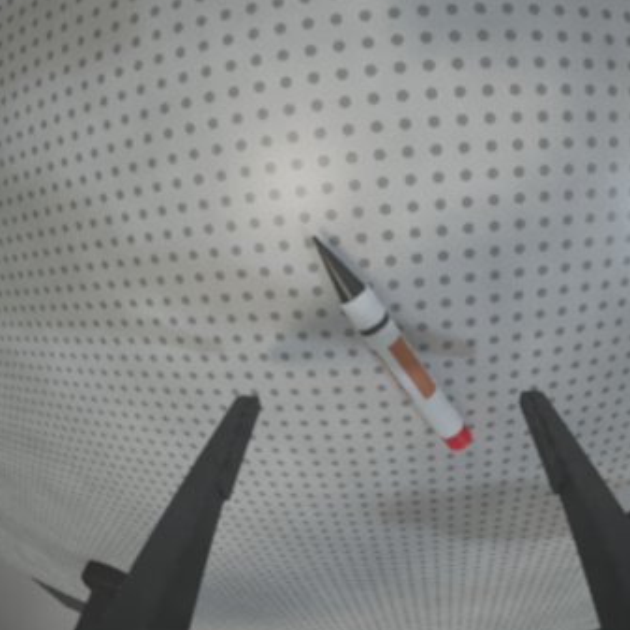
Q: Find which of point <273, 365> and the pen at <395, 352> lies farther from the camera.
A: Point <273, 365>.
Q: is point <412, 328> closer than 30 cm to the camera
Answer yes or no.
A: Yes.
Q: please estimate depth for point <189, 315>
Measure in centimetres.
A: Roughly 14.8 cm.
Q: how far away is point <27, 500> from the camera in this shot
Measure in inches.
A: Roughly 11.1 in.
